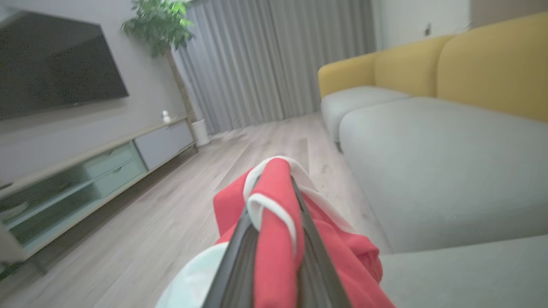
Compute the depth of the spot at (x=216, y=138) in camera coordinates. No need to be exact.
Its depth is about 3.4 metres.
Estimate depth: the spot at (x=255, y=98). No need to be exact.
Maybe 3.5 metres.
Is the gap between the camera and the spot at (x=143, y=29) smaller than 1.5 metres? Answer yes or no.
No
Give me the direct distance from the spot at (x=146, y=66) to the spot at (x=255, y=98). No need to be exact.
About 1.6 metres apart.
